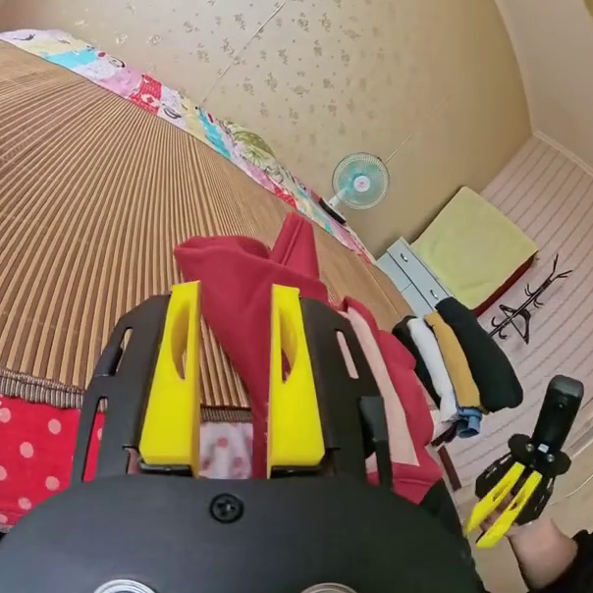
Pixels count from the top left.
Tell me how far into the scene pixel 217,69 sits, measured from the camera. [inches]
55.2 inches
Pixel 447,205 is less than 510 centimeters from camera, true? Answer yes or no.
yes
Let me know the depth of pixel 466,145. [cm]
249.0 centimeters
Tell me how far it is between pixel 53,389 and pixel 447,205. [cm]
367.3 centimeters
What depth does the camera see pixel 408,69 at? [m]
1.747 meters
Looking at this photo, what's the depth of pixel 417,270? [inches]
116.9 inches
